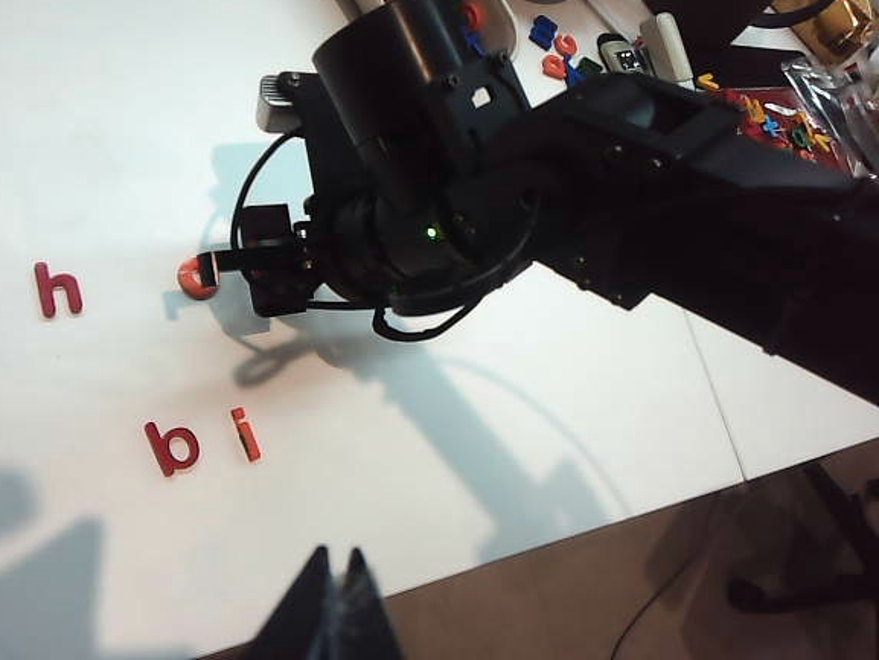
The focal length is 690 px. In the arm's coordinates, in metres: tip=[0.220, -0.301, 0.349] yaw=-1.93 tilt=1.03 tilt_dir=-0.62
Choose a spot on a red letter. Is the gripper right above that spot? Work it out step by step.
Red letter: at (169, 462)
Going straight down, the gripper lands at: (124, 623)
Gap right in the image ≈ 0.008 m
Gap up in the image ≈ 0.082 m
Image right, in the arm's axes = (cos(yaw), sin(yaw)) = (cos(-1.93), sin(-1.93)) = (-0.352, -0.936)
Image up, in the arm's axes = (-sin(yaw), cos(yaw)) = (0.936, -0.352)
Move = gap right · image right + gap up · image up = 0.008 · (-0.352, -0.936) + 0.082 · (0.936, -0.352) = (0.074, -0.036) m
New position = tip + move = (0.220, -0.301) + (0.074, -0.036) = (0.294, -0.337) m
Distance to move = √(0.074² + (-0.036)²) = 0.082 m
Lined up (within 0.02 m)? 0.082 ≥ 0.02, so no
